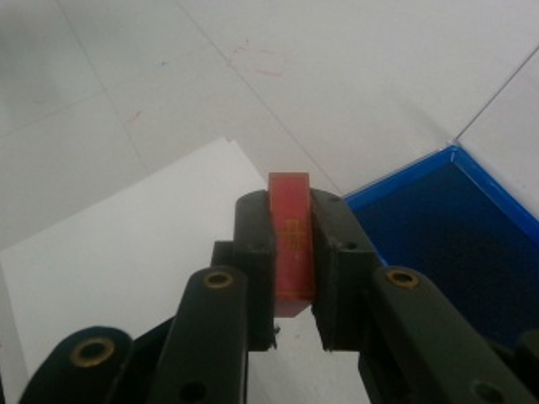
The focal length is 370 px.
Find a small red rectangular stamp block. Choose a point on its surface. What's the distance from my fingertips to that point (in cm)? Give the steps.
Where the fingertips would meet: at (283, 222), depth ≈ 11.2 cm
Small red rectangular stamp block: at (288, 186), depth ≈ 10.2 cm
Ahead = object depth − fingertip depth = 10.2 − 11.2 = -1.0 cm
Right of the fingertips ≈ 0.0 cm
Down from the fingertips ≈ -1.0 cm
Total distance = √(ahead² + right² + down²) = √((-1.0)² + 0.0² + (-1.0)²) = 1.4 cm
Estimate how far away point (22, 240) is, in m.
0.22
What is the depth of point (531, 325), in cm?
15.4
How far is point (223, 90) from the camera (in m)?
0.27
